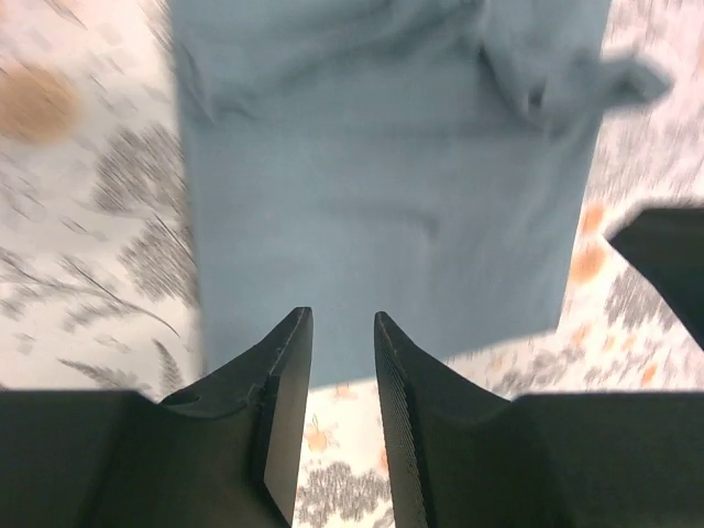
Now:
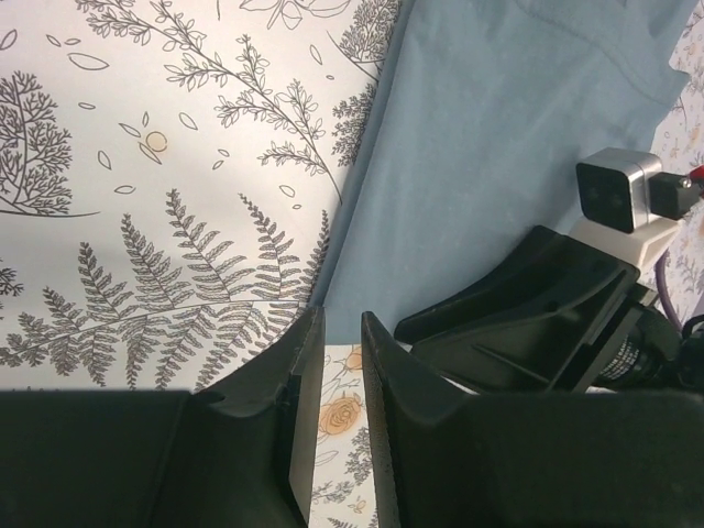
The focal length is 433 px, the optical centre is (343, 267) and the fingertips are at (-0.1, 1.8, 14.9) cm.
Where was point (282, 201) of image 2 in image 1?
[108, 351]
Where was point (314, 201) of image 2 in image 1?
[143, 340]
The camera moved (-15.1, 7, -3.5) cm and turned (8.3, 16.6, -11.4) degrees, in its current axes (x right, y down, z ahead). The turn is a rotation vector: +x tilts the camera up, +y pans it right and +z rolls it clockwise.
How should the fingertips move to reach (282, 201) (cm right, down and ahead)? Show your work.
Match in image 1: (108, 351)
Lens distortion: small
Without the rotation = (108, 351) rotated by (-8.3, -16.6, 11.4) degrees = (-130, 371)
Parallax in x = -130 - 282 = -412 px
Pixels from centre = -130 - 343 = -473 px
Depth = (focal length * move right - pixels from centre * move ahead) / parallax = (433 * (-15.1) - (-473) * (-3.5)) / (-412) = (-6538.3 - 1655.5) / (-412) = -8193.8 / (-412) = 19.9 cm
Right of the camera = (x - centre x) * depth / focal length = (282 - 343) * 19.9 / 433 = -2.8 cm
Down from the camera = (y - centre y) * depth / focal length = (201 - 267) * 19.9 / 433 = -3.0 cm
From the fingertips = (right, down, depth) - fingertips = (-2.8, -3.0, 19.9) - (-0.1, 1.8, 14.9) = (-2.7, -4.8, 5.0) cm
Would the fingertips close on that exact spot? no
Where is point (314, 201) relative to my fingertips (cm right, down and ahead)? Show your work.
Match in image 1: (143, 340)
Lens distortion: small
Without the rotation = (143, 340) rotated by (-8.3, -16.6, 11.4) degrees = (-71, 363)
Parallax in x = -71 - 314 = -385 px
Pixels from centre = -71 - 343 = -414 px
Depth = (focal length * move right - pixels from centre * move ahead) / parallax = (433 * (-15.1) - (-414) * (-3.5)) / (-385) = (-6538.3 - 1449) / (-385) = -7987.3 / (-385) = 20.7 cm
Right of the camera = (x - centre x) * depth / focal length = (314 - 343) * 20.7 / 433 = -1.4 cm
Down from the camera = (y - centre y) * depth / focal length = (201 - 267) * 20.7 / 433 = -3.2 cm
From the fingertips = (right, down, depth) - fingertips = (-1.4, -3.2, 20.7) - (-0.1, 1.8, 14.9) = (-1.3, -5.0, 5.8) cm
Would the fingertips close on that exact spot? no
